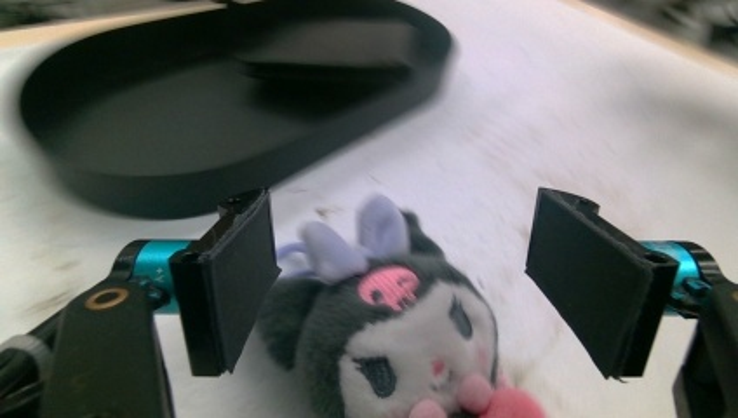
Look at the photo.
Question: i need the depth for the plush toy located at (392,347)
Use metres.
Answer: About 0.118 metres.

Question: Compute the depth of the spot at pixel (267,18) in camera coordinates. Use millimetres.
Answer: Roughly 310 millimetres from the viewpoint.

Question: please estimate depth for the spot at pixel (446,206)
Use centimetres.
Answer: The depth is 21.9 centimetres.

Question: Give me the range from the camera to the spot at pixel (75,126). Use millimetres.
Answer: It's about 219 millimetres away.

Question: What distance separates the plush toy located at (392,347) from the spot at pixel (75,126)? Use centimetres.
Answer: That's roughly 22.5 centimetres.

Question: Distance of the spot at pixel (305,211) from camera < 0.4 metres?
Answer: Yes

